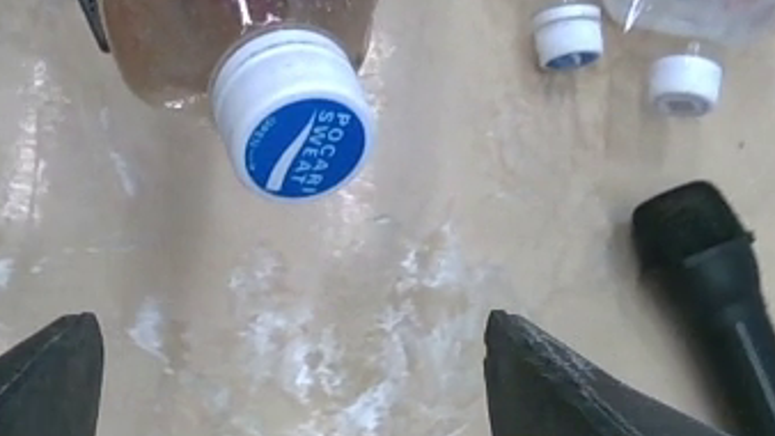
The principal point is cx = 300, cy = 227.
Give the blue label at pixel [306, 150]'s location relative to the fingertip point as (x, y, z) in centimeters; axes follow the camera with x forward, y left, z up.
(2.9, -0.3, 3.3)
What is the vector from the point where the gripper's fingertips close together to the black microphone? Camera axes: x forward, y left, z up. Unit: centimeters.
(23.3, -16.8, 1.0)
